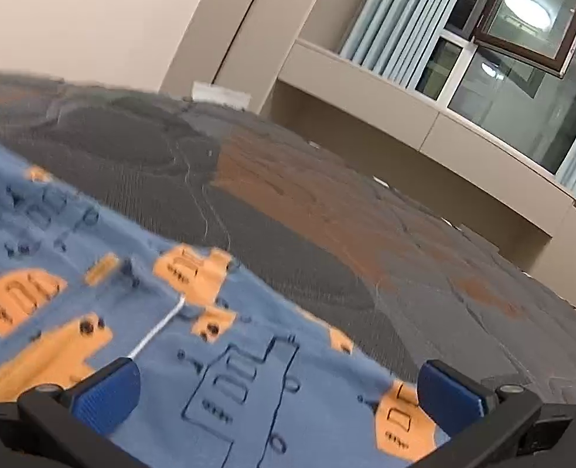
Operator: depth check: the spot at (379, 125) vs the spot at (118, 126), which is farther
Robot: The spot at (379, 125).
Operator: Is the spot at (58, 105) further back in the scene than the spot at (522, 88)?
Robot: No.
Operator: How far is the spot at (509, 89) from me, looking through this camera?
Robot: 219.6 cm.
